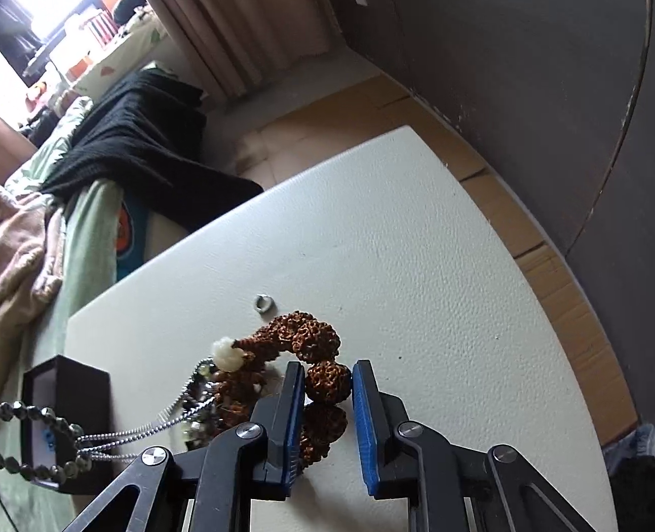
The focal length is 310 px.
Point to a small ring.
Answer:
(264, 303)

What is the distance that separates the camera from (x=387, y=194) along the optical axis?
0.667ft

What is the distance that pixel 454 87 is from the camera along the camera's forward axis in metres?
0.670

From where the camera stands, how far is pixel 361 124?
36.96 inches

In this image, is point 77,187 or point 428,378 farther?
point 77,187

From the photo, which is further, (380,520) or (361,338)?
(361,338)

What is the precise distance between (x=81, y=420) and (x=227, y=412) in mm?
164

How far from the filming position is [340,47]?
1.277 metres

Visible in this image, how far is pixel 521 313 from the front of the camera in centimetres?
13.8

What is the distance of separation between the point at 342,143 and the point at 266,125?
1.297 ft

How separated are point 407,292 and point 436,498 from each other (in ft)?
0.409

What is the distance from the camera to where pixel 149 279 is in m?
0.253

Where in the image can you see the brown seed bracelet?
(328, 382)

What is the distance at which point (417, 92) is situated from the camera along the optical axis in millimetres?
907

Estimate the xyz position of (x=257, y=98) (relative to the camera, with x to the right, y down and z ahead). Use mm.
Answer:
(-321, -790, 1283)

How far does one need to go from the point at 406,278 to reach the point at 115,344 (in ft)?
0.833

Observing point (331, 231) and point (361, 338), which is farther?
point (331, 231)

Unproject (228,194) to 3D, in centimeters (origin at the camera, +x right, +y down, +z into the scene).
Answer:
(-26.7, -19.7, 80.3)

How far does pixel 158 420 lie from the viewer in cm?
18.1
